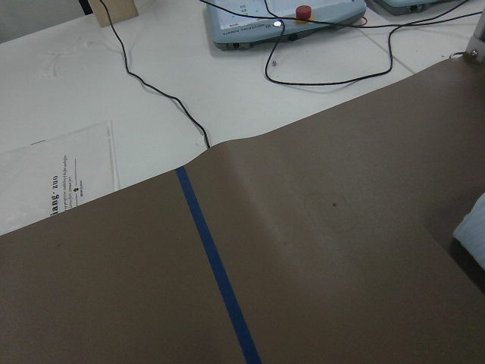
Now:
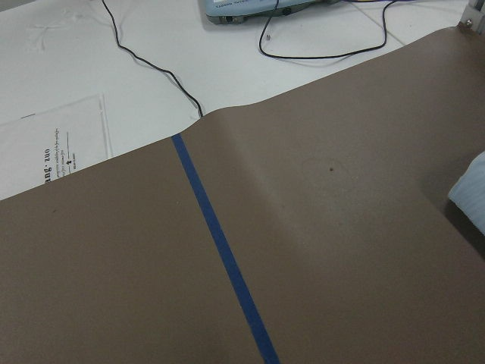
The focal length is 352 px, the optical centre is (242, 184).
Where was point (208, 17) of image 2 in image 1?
[215, 43]
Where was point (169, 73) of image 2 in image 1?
[176, 99]
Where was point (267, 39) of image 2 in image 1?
[273, 65]
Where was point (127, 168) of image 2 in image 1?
[131, 201]
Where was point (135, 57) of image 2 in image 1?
[143, 83]
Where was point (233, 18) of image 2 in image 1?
[239, 45]
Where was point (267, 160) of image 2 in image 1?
[269, 194]
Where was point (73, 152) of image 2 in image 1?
[80, 180]
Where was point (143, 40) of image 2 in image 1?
[152, 66]
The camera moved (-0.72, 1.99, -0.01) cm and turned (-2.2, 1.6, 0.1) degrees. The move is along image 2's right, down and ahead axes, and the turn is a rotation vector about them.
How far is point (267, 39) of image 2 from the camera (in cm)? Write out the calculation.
Same point in image 1: (273, 65)
Lens distortion: small
Without the rotation = (273, 65) rotated by (2.2, -1.6, -0.1) degrees = (263, 50)
Shift in y = 50 - 39 = 11 px
Pixels from centre = 50 - 184 = -134 px
Depth = (focal length * move down - pixels from centre * move ahead) / shift = (352 * 1.99 - (-134) * (-0.01)) / 11 = (700.48 - 1.34) / 11 = 699.14 / 11 = 63.6 cm
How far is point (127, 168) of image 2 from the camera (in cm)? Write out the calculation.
Same point in image 1: (131, 201)
Lens distortion: small
Without the rotation = (131, 201) rotated by (2.2, -1.6, -0.1) degrees = (120, 188)
Shift in y = 188 - 168 = 20 px
Pixels from centre = 188 - 184 = 4 px
Depth = (focal length * move down - pixels from centre * move ahead) / shift = (352 * 1.99 - 4 * (-0.01)) / 20 = (700.48 - (-0.04)) / 20 = 700.52 / 20 = 35.0 cm
